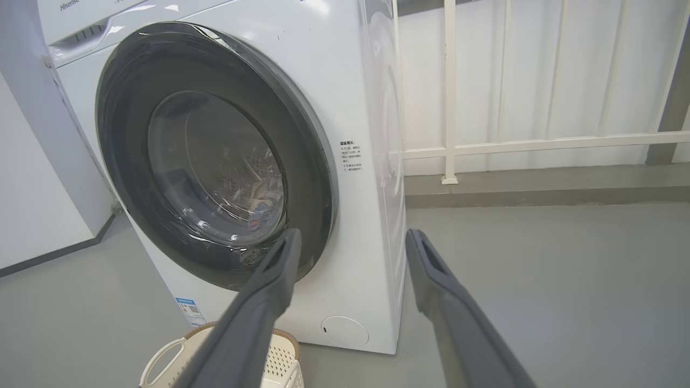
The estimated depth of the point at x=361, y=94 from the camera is 342 millimetres.
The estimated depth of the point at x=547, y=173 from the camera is 1117 millimetres.
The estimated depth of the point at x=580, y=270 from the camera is 695 millimetres.
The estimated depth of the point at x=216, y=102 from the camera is 456 millimetres.
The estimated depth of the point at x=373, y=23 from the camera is 369 millimetres.
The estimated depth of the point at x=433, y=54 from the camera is 988 millimetres.
